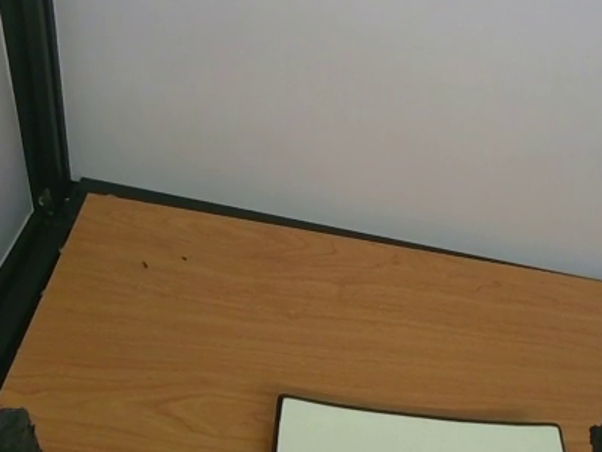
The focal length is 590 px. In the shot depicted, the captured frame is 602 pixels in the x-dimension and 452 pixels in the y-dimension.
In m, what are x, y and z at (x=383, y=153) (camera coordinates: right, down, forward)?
(0.075, -0.065, 0.531)

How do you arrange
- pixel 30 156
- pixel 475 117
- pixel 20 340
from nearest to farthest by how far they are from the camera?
1. pixel 20 340
2. pixel 475 117
3. pixel 30 156

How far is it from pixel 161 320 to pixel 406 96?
0.884 feet

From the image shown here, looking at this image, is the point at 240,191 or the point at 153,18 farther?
the point at 240,191

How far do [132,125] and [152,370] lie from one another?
22.6 cm

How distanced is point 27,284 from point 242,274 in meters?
0.183

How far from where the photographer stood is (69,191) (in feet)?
1.882

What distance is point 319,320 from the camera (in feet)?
1.618

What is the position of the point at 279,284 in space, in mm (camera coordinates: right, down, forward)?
(-18, 51, 511)

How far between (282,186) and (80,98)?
19.8 cm

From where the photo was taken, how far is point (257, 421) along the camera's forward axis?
1.373 feet

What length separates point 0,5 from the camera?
1.436 ft

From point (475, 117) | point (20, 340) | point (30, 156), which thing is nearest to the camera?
point (20, 340)

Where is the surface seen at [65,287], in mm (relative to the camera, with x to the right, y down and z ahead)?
(-187, 49, 465)

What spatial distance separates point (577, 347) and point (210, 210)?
1.200ft

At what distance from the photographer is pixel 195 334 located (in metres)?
0.459

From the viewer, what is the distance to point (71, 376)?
414 millimetres

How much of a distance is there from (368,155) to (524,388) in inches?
9.47

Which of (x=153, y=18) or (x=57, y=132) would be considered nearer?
(x=153, y=18)

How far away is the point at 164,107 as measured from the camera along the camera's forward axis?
51.6cm

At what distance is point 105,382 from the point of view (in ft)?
1.363

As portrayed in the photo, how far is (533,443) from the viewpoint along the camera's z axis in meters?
0.426

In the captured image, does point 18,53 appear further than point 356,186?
No
